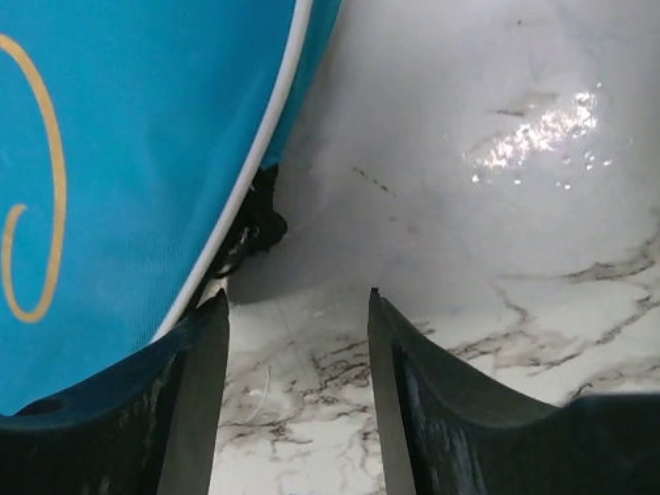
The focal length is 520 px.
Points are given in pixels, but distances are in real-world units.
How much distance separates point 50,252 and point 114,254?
17 mm

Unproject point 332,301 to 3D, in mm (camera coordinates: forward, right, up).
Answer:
(153, 1, -16)

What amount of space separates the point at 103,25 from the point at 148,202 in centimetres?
3.7

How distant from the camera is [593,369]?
0.15 meters

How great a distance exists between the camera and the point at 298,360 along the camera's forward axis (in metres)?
0.16

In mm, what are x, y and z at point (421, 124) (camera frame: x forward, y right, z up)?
(127, 23, 30)

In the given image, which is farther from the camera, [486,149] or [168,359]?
[486,149]

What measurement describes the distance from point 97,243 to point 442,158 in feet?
0.28

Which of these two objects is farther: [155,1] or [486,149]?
[486,149]

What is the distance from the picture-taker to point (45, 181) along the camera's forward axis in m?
0.11

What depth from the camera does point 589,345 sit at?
15.0cm

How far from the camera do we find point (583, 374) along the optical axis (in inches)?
6.09

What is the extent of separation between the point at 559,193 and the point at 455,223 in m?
0.03

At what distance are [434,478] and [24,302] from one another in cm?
11.1

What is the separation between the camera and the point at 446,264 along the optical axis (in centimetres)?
14.4

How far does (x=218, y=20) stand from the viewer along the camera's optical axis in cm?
10.0

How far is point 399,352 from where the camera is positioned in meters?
0.10

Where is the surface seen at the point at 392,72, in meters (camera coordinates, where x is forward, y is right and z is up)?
(0.123, 0.015, 0.042)

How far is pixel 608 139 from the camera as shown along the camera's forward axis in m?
0.12

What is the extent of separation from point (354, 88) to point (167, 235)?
0.06 m

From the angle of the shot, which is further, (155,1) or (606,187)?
(606,187)
